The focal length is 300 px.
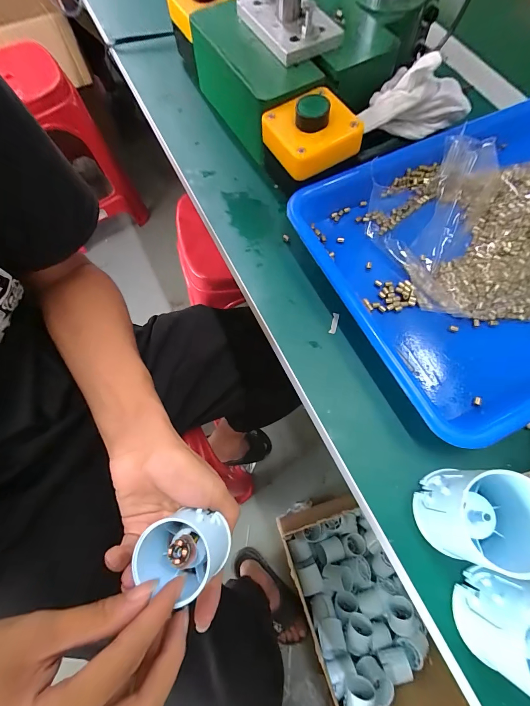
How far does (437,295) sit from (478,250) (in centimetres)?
6.1

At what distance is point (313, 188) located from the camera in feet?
0.924

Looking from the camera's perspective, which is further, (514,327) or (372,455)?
(514,327)

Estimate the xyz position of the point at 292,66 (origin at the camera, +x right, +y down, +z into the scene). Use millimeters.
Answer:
(25, -259, 297)

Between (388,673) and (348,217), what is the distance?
81.4 cm

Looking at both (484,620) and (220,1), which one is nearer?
(484,620)

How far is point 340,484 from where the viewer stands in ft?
2.756

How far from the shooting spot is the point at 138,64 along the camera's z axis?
405mm

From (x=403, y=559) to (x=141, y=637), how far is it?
0.160 metres

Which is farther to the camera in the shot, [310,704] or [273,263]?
[310,704]

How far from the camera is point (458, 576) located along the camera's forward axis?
0.175 meters

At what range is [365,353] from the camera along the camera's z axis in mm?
237

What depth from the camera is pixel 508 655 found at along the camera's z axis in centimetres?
13.7

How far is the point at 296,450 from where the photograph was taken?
0.900 meters

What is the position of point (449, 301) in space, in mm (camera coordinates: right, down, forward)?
(152, -40, 250)

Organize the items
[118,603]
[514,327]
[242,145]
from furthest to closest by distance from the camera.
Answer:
1. [242,145]
2. [514,327]
3. [118,603]

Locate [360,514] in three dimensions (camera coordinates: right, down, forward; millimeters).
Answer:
(266, 460, 787)

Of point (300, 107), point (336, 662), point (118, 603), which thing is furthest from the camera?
point (336, 662)

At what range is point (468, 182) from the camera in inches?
11.50

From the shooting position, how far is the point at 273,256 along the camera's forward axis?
11.08 inches

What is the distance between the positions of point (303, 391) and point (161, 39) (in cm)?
49.9

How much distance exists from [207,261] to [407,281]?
470mm

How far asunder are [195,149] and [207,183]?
0.164 ft
